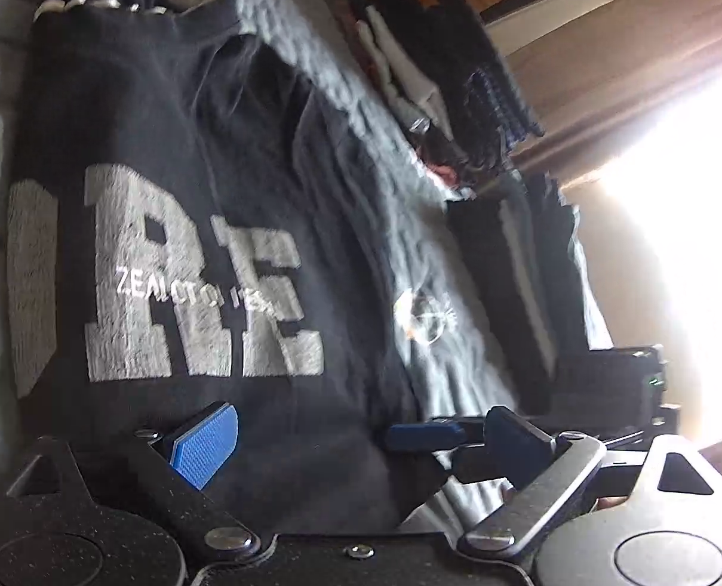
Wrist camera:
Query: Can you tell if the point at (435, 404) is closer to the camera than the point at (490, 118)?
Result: yes
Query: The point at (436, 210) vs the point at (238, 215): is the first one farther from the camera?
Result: yes
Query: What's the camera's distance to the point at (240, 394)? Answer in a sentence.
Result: Its depth is about 13.8 cm.
